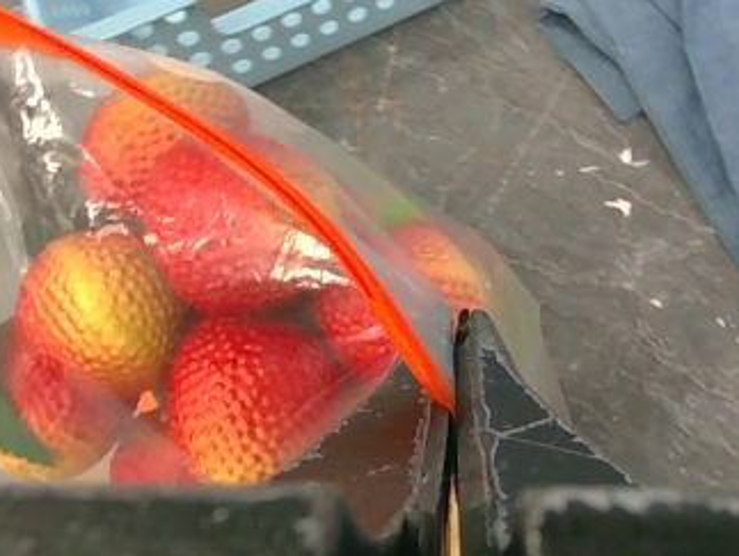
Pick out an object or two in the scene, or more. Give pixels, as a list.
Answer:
- red-orange zipper (170, 113)

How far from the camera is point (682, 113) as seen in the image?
0.37m

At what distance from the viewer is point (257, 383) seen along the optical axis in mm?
179

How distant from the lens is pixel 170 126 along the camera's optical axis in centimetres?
17.9

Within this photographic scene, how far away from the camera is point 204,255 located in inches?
7.10

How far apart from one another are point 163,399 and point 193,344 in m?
0.01

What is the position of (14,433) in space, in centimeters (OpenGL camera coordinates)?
(-8.0, -3.5, -21.5)

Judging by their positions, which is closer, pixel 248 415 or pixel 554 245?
pixel 248 415

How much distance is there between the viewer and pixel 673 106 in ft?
1.21

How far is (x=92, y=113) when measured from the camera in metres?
0.19

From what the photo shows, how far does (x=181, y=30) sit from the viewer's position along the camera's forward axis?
37.5 centimetres

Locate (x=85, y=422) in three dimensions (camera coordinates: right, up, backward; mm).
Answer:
(-60, -31, -202)

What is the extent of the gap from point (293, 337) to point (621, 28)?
26.4cm

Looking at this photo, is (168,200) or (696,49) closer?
(168,200)

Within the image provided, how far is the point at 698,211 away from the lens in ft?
1.20

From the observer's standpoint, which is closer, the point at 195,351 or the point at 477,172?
the point at 195,351

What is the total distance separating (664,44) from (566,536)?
375 millimetres

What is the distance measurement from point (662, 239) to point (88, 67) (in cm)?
25.8
